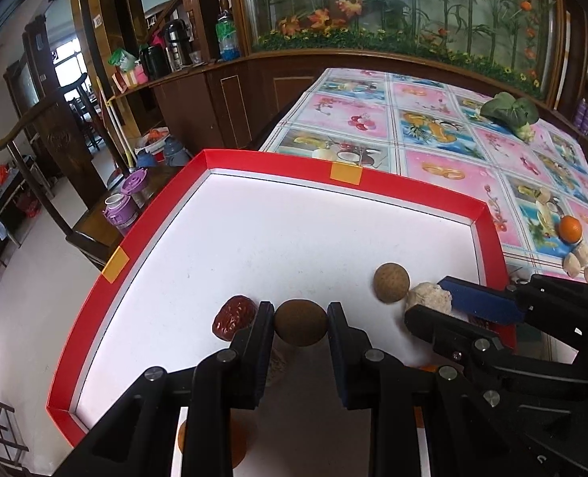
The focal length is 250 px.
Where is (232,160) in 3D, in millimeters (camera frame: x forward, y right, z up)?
(217, -58, 73)

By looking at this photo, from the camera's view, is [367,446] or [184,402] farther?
[367,446]

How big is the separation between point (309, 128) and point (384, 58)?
105.2 cm

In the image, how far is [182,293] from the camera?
0.150 metres

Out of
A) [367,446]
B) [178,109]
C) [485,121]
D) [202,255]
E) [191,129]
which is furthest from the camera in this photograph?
[191,129]

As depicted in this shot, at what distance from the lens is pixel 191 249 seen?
0.570 ft

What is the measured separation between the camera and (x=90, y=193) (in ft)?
2.328

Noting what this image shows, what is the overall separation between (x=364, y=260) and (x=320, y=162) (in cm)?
8.7

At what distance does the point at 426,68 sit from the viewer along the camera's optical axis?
2.855ft

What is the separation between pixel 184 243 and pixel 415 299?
0.166 meters

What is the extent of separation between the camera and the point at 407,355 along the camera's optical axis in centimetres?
11.7

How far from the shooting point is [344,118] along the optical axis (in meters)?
0.319

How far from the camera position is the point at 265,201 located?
0.202 meters

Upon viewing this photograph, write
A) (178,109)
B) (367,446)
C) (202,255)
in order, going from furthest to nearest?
(178,109)
(202,255)
(367,446)

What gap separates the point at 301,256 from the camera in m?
0.166

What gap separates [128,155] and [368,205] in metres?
2.039

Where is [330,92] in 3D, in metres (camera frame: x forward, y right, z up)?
(0.390, 0.065, 0.268)

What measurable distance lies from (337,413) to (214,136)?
1549 mm

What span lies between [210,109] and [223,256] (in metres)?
1.371

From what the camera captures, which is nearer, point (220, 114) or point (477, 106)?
point (477, 106)

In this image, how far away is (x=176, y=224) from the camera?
0.627 feet

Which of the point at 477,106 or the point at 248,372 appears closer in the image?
the point at 248,372

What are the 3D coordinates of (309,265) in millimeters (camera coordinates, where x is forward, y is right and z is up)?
(161, 10, -18)
